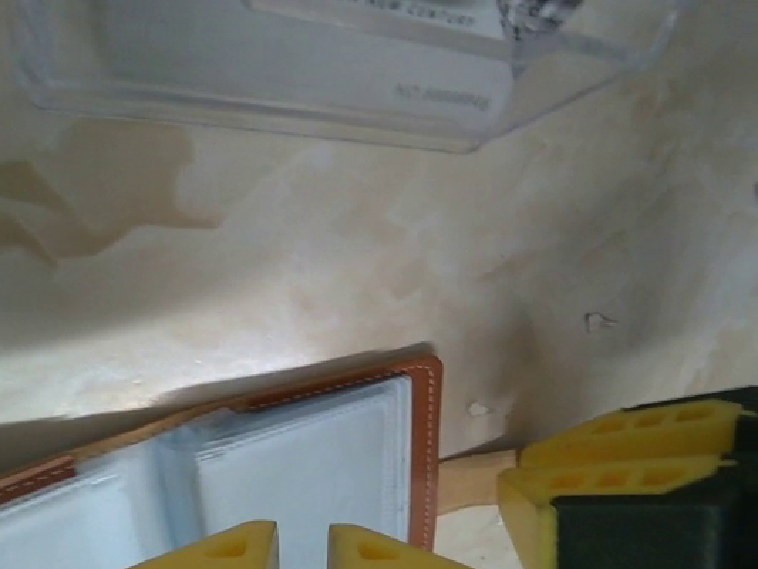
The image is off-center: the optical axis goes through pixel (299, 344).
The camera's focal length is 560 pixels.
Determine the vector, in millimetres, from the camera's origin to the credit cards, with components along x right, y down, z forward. [18, -63, 124]
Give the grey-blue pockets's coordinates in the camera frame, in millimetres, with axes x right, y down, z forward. [-1, 32, 142]
